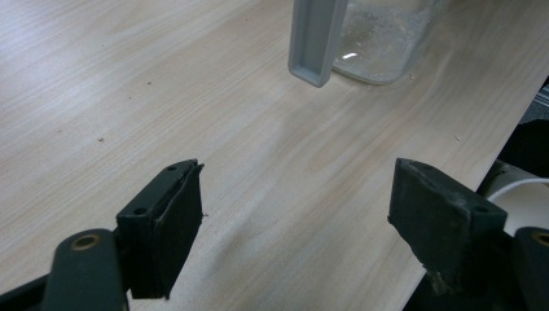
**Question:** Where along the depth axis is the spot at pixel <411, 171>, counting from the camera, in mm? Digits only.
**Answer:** 84

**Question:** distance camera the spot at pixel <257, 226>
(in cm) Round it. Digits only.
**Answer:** 13

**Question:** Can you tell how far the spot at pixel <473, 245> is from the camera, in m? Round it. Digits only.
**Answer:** 0.06

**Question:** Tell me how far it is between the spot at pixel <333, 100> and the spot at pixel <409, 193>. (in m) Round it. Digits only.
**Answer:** 0.09

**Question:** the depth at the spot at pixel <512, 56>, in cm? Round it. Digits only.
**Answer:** 19

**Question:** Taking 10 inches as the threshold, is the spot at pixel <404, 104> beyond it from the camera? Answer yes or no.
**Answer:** no

